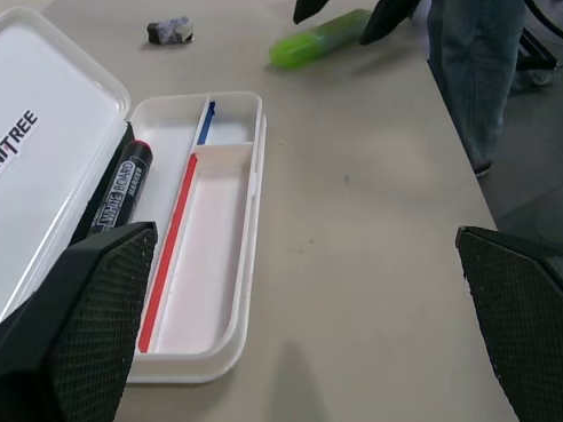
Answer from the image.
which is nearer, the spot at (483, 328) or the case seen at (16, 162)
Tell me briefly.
The nearer one is the spot at (483, 328).

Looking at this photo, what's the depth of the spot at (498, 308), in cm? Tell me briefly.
It's roughly 8.5 centimeters from the lens.

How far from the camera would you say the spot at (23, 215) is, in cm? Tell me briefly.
That's 19.9 centimeters.

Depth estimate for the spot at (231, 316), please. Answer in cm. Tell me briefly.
Somewhere near 17.8 centimeters.

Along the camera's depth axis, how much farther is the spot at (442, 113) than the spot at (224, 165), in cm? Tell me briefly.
My estimate is 3.9 centimeters.

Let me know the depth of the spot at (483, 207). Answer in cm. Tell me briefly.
That's 23.3 centimeters.

